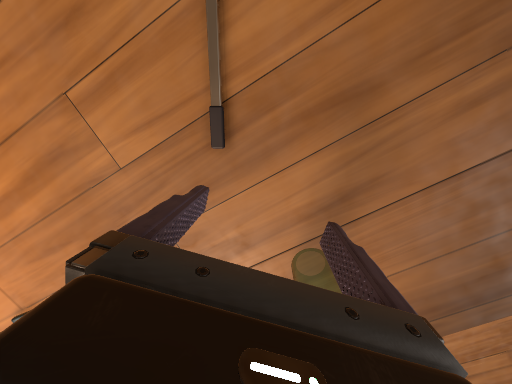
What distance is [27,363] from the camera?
0.033 m

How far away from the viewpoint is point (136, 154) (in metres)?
0.295

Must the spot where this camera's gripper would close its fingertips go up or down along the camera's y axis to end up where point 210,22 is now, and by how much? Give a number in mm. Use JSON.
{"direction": "up", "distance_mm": 220}

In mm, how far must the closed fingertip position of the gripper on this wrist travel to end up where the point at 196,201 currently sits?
65

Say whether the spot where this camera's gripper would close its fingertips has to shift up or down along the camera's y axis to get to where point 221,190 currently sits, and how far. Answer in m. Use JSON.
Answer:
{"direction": "up", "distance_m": 0.024}

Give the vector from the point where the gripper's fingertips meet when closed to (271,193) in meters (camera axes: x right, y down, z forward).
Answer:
(0.014, -0.020, 0.115)

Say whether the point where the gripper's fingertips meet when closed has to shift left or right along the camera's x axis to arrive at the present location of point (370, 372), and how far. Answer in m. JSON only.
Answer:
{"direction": "right", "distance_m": 0.018}

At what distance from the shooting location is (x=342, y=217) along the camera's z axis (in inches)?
11.95

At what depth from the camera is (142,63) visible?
26.0 centimetres

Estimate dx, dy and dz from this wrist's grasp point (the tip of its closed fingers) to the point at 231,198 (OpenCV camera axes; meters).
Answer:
(-0.046, -0.012, 0.121)

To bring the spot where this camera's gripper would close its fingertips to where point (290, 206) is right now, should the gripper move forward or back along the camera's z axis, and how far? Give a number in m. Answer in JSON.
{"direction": "forward", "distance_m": 0.119}

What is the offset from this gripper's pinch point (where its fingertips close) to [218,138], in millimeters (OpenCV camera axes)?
(-59, -94, 85)

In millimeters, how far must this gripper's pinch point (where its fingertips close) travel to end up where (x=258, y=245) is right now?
156

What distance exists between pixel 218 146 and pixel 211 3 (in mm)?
159

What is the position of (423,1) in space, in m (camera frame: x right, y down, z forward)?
(0.188, -0.214, 0.224)

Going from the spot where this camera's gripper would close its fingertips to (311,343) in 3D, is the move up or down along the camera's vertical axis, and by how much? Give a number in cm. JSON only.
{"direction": "down", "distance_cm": 1.6}

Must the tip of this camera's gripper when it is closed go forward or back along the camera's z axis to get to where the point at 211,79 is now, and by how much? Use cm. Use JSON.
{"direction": "forward", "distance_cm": 6.7}

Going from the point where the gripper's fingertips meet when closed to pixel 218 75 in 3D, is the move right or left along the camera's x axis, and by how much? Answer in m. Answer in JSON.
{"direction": "left", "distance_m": 0.056}
